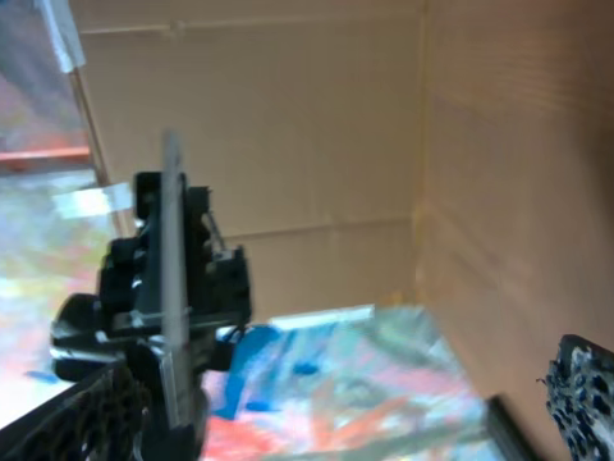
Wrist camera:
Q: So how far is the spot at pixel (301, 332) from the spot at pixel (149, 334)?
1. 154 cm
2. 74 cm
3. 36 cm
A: 2
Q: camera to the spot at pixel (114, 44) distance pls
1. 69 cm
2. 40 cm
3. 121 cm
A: 1
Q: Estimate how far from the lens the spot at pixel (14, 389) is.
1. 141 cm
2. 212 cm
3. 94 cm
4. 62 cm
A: 3
